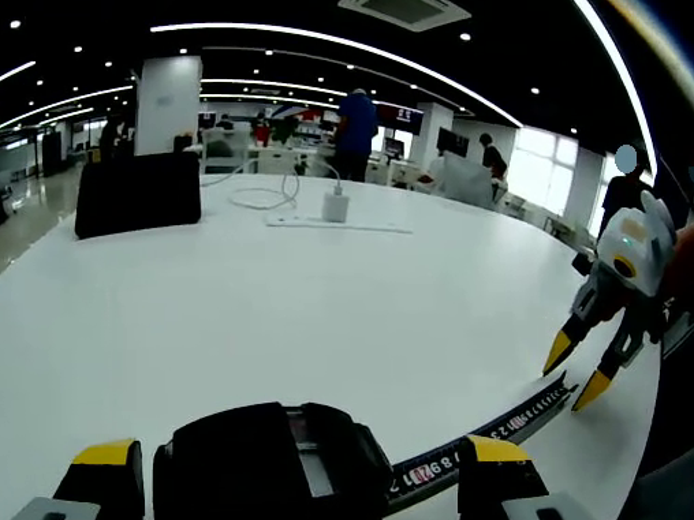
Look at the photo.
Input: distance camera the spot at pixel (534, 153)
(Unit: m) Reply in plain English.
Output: The z-distance from the camera to the spot at pixel (534, 153) is 4.710 m.
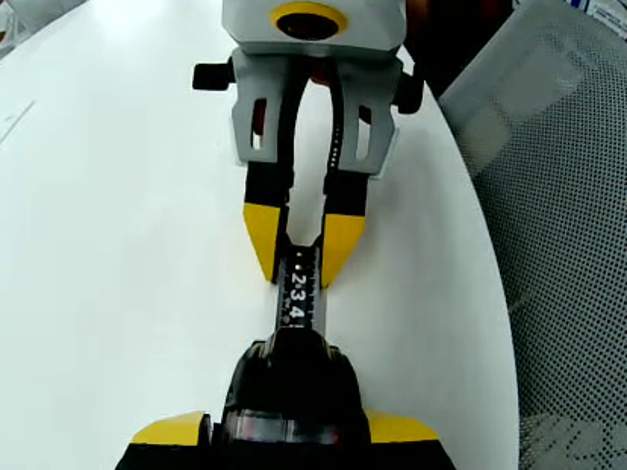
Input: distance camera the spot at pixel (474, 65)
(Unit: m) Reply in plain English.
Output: The z-distance from the camera to the spot at pixel (474, 65) is 0.295 m.
